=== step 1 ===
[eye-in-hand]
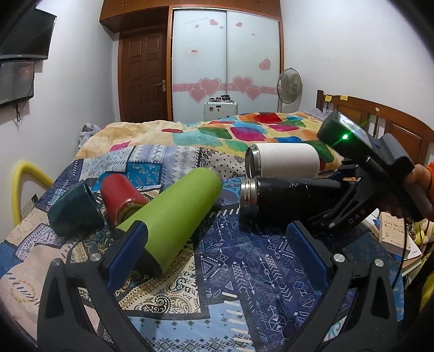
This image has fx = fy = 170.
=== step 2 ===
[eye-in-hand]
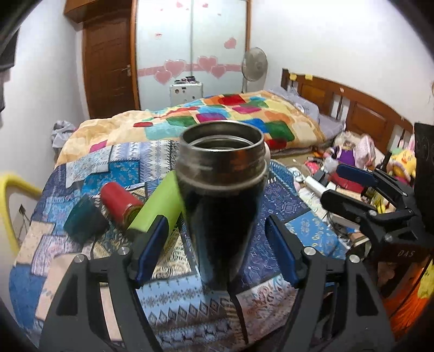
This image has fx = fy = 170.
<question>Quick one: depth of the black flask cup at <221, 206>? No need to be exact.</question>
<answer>0.1 m or so.</answer>
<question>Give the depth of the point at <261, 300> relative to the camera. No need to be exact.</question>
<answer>0.2 m from the camera.</answer>
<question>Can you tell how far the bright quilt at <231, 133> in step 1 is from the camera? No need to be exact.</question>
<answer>Close to 0.8 m.</answer>
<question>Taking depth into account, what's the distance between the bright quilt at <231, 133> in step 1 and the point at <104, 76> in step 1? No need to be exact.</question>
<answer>2.3 m or so.</answer>
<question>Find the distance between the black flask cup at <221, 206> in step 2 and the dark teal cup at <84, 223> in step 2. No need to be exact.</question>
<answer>0.3 m or so.</answer>
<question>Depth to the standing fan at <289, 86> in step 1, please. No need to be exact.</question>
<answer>Estimated at 1.5 m.</answer>
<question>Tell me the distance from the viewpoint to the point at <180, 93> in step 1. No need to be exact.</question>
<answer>Somewhere near 1.9 m.</answer>
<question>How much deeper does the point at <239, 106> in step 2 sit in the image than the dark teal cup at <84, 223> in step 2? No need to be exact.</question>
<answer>Something like 0.8 m.</answer>
